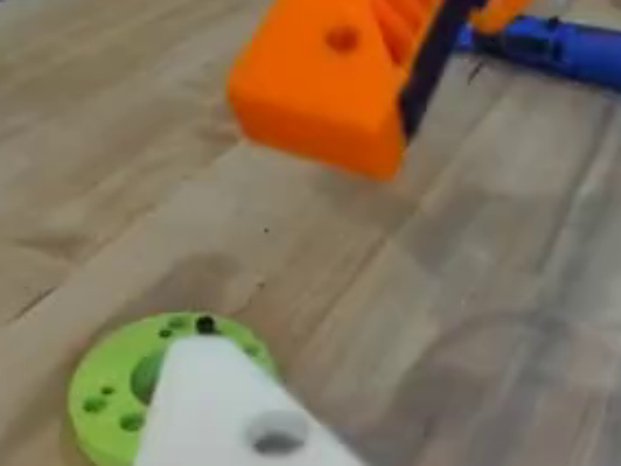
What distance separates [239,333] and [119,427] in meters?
0.071

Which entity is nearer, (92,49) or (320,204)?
(320,204)

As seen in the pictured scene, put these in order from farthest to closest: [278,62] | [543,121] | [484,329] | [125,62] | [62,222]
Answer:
[125,62] → [543,121] → [62,222] → [484,329] → [278,62]

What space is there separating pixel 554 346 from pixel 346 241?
136mm

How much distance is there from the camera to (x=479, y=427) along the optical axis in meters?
0.361

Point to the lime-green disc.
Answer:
(143, 388)

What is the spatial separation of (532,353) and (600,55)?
331 millimetres

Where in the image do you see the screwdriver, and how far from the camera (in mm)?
(584, 55), 634 mm

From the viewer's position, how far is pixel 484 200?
1.680 feet

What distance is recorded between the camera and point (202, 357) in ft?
0.419

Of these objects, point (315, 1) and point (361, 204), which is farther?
point (361, 204)

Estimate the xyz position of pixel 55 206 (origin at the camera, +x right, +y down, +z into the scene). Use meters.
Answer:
(-0.152, -0.016, 0.495)

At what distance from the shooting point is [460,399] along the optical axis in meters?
0.376

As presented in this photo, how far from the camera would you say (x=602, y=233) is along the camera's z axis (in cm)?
48.6

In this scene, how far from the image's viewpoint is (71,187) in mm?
513

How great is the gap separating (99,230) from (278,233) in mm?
103

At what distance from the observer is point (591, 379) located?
0.385 metres

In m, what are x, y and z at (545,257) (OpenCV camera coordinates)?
(0.140, 0.014, 0.464)

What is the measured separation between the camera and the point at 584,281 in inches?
17.64
